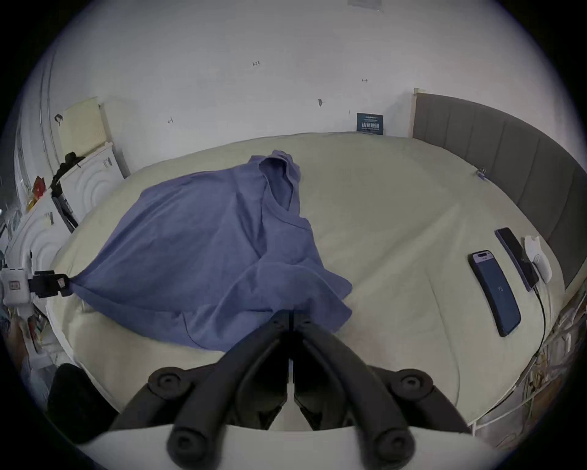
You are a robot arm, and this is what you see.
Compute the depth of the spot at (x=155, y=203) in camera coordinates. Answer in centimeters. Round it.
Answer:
36 cm.
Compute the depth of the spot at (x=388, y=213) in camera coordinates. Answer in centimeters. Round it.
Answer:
28 cm.
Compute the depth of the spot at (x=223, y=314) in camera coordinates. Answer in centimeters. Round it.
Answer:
16 cm.
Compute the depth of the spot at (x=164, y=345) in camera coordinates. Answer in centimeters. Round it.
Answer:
14 cm.
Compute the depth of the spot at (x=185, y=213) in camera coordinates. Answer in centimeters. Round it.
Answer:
30 cm.
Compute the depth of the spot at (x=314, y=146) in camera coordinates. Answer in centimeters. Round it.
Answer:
61 cm.
